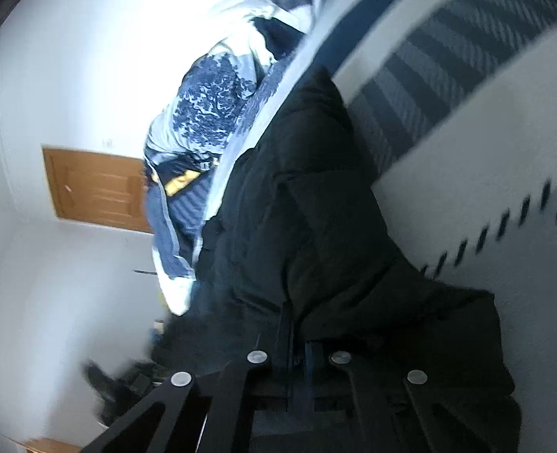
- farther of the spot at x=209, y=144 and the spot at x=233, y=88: The spot at x=209, y=144.
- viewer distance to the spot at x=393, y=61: 0.158 m.
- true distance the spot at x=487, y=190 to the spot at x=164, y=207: 0.961 m.
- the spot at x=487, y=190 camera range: 0.088 m.
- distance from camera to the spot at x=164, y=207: 0.877 m.
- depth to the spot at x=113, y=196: 2.050 m.
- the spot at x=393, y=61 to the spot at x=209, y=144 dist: 0.653 m.
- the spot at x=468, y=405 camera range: 0.038 m.
